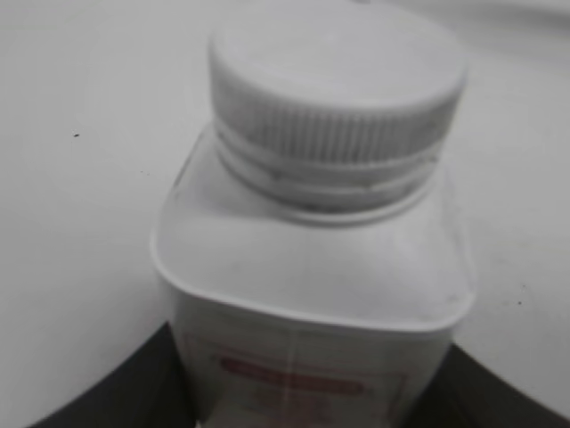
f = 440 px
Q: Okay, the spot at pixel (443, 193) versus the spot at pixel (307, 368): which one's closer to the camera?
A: spot at pixel (307, 368)
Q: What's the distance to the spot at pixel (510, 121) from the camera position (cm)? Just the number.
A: 25.7
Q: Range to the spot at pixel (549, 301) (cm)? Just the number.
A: 17.8
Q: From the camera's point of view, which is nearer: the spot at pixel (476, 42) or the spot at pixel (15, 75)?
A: spot at pixel (15, 75)
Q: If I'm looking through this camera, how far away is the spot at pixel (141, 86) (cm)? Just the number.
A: 23.2
